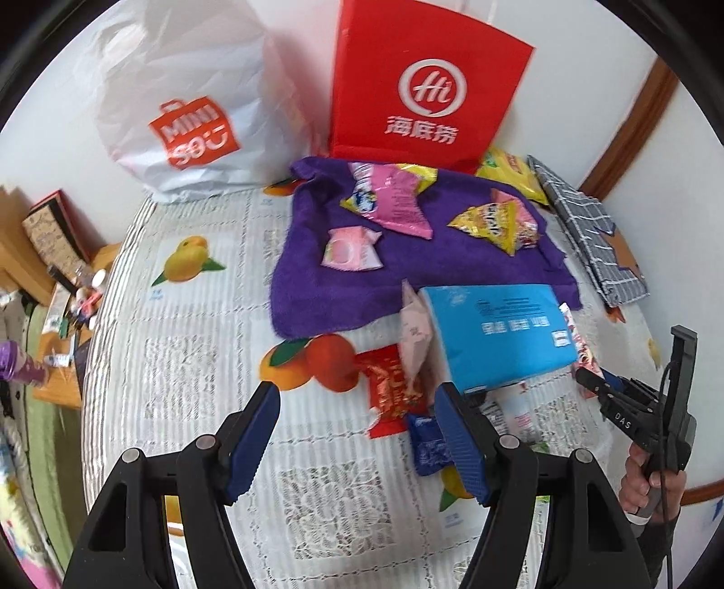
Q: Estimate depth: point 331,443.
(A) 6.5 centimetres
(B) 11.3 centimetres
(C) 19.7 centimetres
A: C
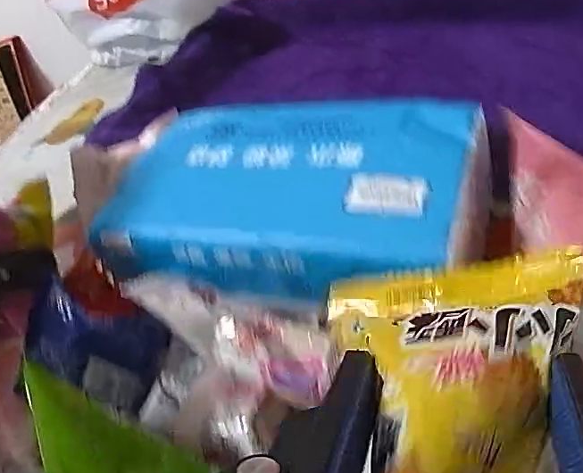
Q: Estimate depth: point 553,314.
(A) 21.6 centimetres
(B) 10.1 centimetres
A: B
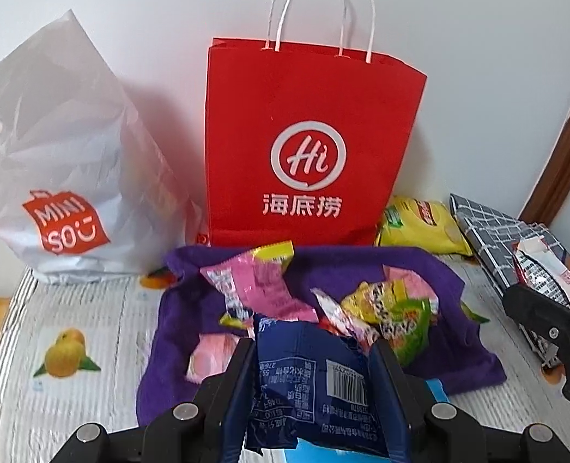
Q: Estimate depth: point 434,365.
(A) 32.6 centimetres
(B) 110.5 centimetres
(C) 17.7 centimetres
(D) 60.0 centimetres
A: A
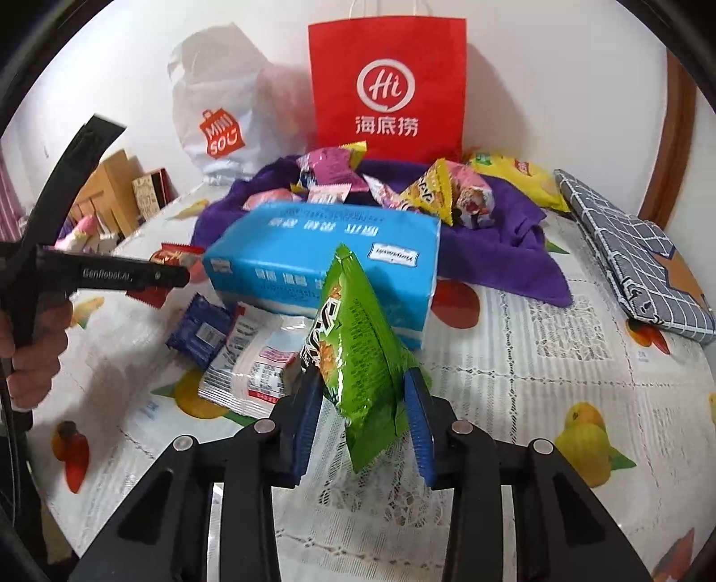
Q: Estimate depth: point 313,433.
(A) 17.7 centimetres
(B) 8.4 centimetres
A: B
